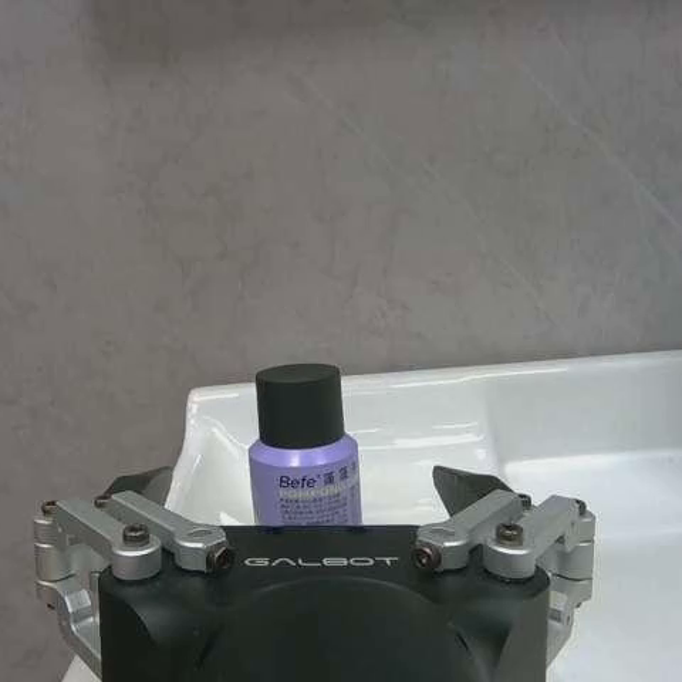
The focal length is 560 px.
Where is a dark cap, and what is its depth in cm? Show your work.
Position in the image: (299, 397)
Endpoints: (257, 409), (341, 403)
Apparent size = sqrt((341 - 257)^2 + (409 - 403)^2) = 84 px
Real size: about 3.2 cm
Distance from the camera = focal length * real size / apparent size = 560 * 3.2 / 84 = 21.3 cm
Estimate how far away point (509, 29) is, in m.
0.38
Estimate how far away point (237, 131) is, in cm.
40.5
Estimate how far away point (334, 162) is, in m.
0.41
